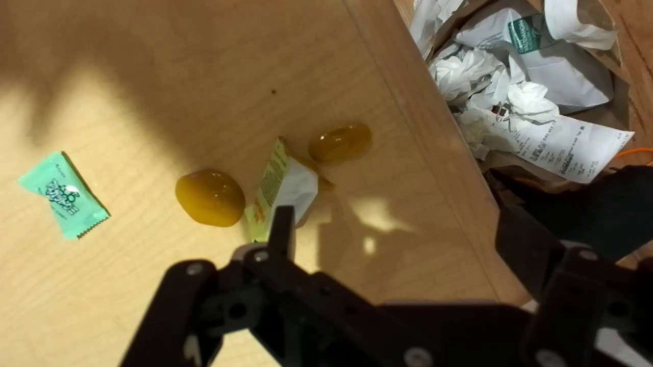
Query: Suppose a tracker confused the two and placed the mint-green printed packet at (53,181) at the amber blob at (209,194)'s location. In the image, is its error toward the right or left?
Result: right
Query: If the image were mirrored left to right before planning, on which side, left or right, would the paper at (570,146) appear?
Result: left
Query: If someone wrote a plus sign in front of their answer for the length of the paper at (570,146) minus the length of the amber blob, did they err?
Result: no
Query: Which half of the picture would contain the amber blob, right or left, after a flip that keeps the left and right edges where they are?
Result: left
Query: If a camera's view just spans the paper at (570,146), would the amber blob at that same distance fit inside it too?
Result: yes
